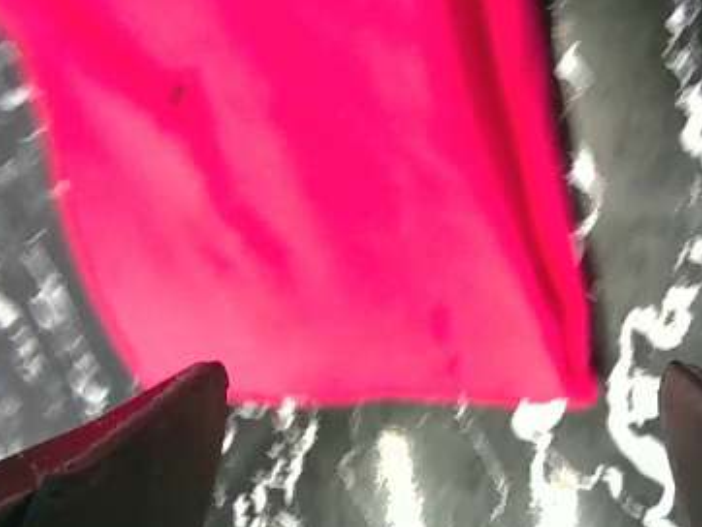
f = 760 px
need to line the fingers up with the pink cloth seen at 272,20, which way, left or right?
left
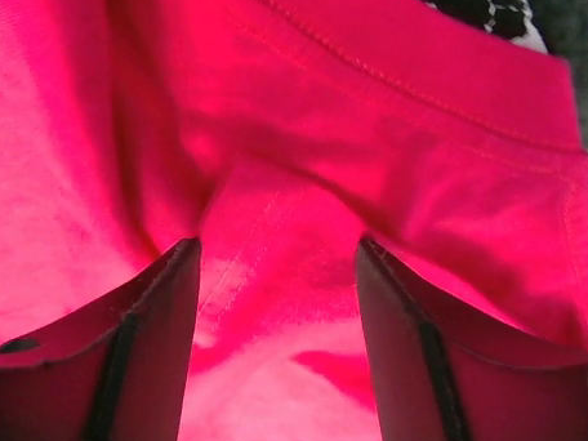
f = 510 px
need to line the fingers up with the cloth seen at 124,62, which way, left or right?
left
